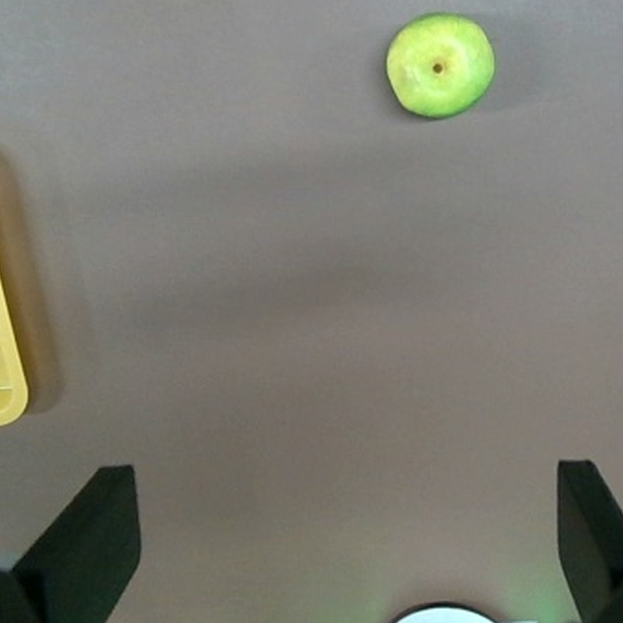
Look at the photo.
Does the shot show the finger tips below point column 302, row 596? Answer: No
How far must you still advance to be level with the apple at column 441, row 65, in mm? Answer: 374 mm
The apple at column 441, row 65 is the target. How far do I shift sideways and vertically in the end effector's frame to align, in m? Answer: Right 0.048 m, then up 0.128 m
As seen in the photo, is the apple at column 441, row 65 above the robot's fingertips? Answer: Yes
